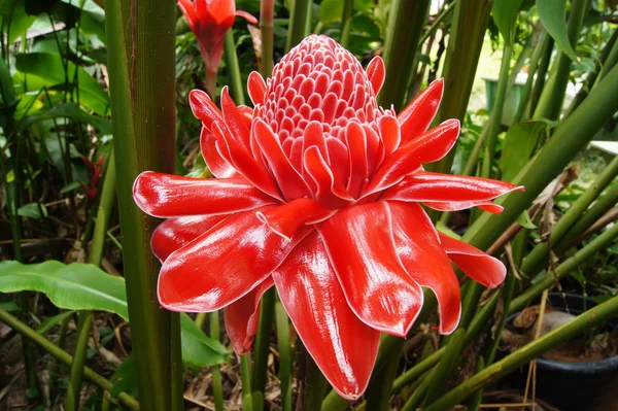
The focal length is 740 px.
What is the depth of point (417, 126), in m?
0.36
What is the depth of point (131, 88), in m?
0.34
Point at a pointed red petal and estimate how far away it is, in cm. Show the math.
Pixel: (327, 318)
Edges: (294, 250), (362, 392)
Span in the image = √((362 − 294)² + (392 − 250)²) = 157 px
True span ≈ 6.6 cm
Depth = focal length × true span ÷ span in the image = 740 × 6.6 ÷ 157 = 31.1 cm
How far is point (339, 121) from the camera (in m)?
0.35
